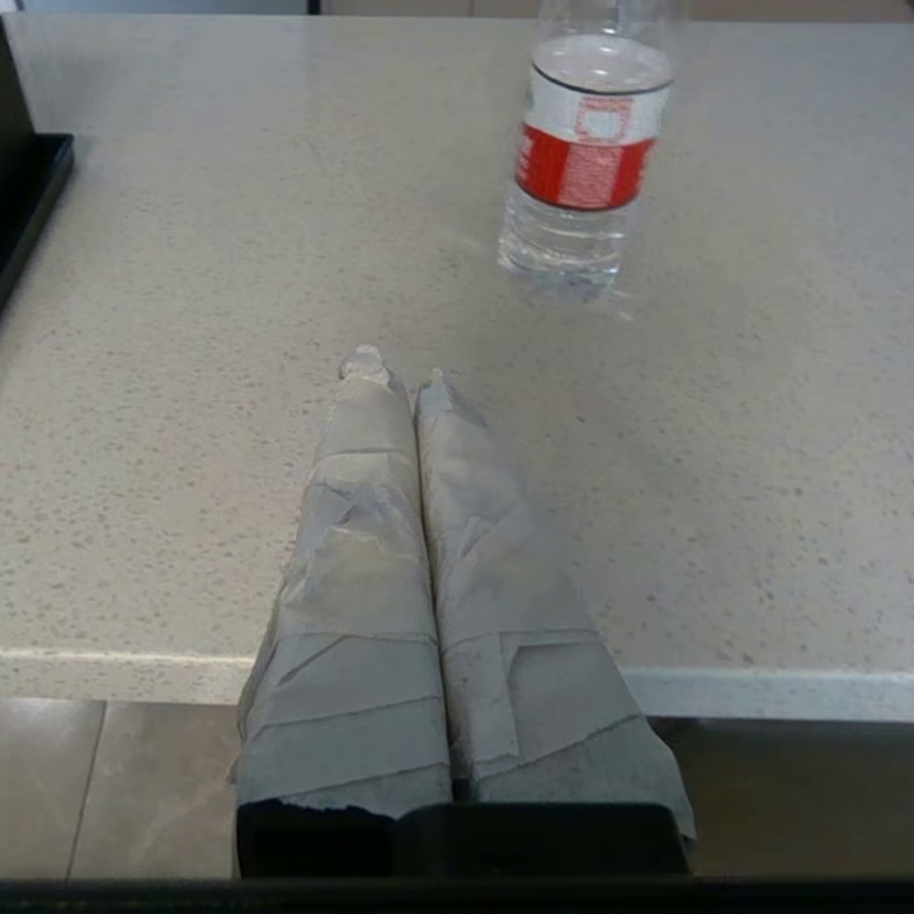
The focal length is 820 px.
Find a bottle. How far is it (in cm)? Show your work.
Position in the image: (604, 67)
Edge pixels: (523, 125), (652, 146)
Span in pixels = √((652 - 523)² + (146 - 125)²) = 131 px
Actual span ≈ 6.3 cm
Distance from the camera = focal length × actual span / span in pixels = 820 × 6.3 / 131 = 39.4 cm
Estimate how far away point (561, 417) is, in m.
0.389
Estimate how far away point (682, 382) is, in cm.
40.4
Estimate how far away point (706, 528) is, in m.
0.349
